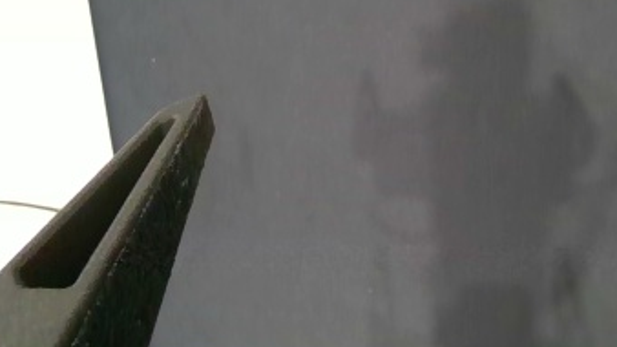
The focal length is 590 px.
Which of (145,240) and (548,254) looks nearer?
(145,240)

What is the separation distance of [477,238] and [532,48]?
116mm

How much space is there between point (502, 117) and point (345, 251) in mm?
126

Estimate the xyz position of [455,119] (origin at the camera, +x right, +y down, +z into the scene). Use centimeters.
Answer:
(8.4, -3.1, 33.0)

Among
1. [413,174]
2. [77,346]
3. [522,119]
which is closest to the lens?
[77,346]

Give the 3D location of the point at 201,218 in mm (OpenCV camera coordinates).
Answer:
(-66, 28, 392)

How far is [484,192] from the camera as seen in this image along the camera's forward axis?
0.337 meters

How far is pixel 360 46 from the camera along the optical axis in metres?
0.333

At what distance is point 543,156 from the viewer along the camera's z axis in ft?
1.053

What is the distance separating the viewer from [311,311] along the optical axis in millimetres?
389

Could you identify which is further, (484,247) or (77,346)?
(484,247)

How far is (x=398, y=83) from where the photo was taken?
333 mm

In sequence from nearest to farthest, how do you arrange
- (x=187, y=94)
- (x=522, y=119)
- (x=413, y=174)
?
(x=522, y=119) → (x=413, y=174) → (x=187, y=94)

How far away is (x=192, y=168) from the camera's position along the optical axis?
0.120 m

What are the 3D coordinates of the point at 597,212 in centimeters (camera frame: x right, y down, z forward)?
(16.5, 2.3, 32.1)

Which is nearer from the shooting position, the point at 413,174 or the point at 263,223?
the point at 413,174

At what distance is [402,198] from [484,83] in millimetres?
84

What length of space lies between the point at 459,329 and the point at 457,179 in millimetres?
97

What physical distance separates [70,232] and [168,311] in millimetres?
342

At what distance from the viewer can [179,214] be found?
4.49 inches

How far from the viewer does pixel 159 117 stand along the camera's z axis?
0.121 meters

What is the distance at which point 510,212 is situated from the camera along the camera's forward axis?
33.6 cm

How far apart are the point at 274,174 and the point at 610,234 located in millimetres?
202
